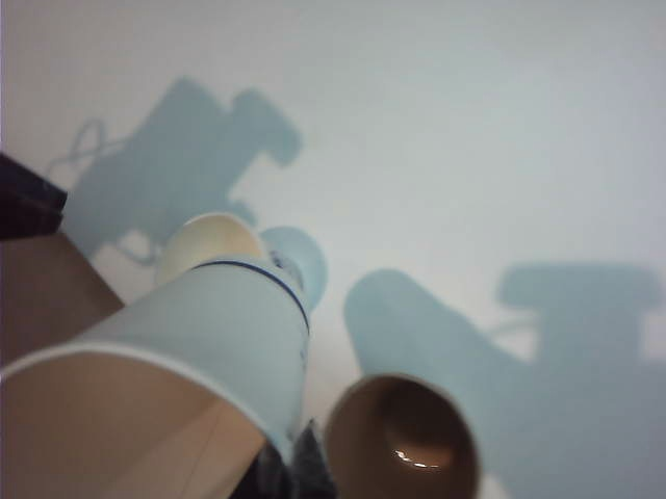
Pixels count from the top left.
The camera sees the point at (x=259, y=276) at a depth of 15.6 cm.
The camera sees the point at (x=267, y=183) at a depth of 38.4 cm.
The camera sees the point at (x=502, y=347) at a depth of 30.4 cm.
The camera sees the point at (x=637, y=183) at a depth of 29.8 cm.
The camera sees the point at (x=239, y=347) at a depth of 11.0 cm.
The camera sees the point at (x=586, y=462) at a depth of 27.7 cm.
